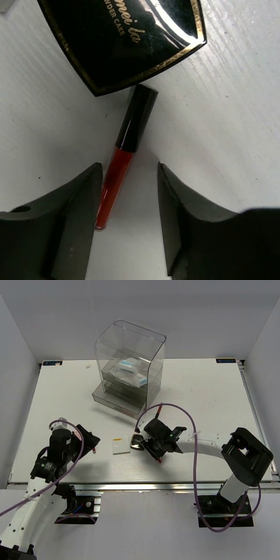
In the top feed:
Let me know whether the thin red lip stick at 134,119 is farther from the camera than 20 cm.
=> No.
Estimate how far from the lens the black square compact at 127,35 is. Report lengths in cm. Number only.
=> 10.4
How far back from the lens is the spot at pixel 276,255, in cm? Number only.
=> 3.0
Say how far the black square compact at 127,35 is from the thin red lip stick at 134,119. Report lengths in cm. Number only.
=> 4.4
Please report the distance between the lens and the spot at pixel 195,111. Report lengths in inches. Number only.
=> 5.4
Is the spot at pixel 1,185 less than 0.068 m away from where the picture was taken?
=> No.
